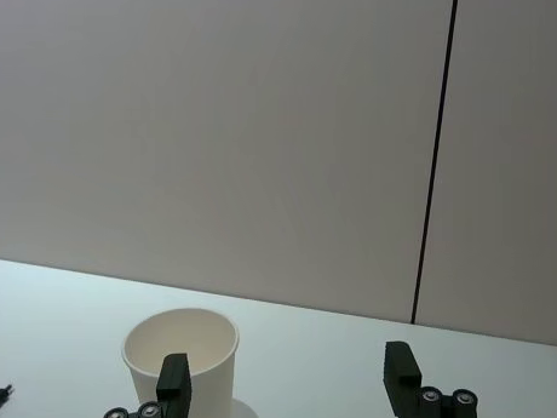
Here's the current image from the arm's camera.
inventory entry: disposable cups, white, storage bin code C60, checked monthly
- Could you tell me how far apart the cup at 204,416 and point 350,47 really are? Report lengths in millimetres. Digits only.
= 359
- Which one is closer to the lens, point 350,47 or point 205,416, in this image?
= point 205,416
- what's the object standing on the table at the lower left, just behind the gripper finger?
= it's a plain white cup.
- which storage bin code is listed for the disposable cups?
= the bin code listed is C60.
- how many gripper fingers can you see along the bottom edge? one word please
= two
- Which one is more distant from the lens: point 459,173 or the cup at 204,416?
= point 459,173
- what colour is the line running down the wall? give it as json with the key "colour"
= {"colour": "black"}
